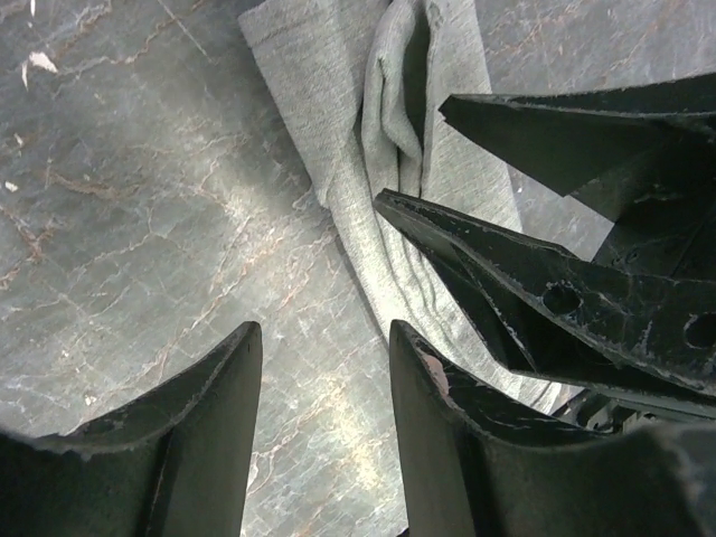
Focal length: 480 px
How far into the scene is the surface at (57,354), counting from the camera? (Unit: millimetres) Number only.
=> 180
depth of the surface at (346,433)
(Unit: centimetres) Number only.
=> 27.4
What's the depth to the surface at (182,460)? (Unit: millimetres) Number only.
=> 66
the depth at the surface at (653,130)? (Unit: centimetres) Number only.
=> 13.6
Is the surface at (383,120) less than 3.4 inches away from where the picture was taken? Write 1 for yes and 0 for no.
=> 0
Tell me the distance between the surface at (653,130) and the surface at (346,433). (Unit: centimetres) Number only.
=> 21.0
